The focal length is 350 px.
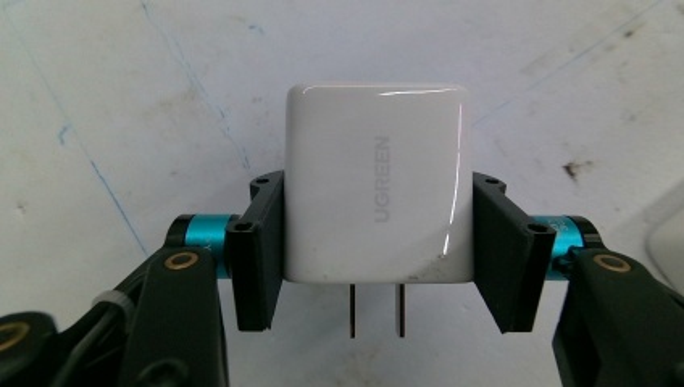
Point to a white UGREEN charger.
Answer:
[376,183]

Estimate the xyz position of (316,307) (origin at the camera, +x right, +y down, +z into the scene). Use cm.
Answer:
(-1.0, 4.5, 13.8)

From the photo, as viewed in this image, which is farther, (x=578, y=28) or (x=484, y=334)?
(x=578, y=28)

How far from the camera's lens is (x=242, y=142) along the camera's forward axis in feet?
0.488

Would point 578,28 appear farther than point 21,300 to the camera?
Yes

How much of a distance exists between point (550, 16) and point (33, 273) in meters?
0.251

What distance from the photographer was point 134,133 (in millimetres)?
148

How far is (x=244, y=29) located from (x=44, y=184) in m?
0.106

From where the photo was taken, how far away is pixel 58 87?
0.150m

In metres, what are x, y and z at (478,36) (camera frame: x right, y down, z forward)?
(0.063, -0.073, 0.162)

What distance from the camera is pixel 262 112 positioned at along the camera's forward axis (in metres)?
0.151

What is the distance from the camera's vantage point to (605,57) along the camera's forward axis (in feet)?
0.534

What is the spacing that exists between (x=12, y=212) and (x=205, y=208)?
77 millimetres

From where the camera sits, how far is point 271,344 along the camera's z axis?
135 millimetres

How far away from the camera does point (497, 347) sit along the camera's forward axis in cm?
13.8

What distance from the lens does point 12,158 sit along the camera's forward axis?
14.4cm
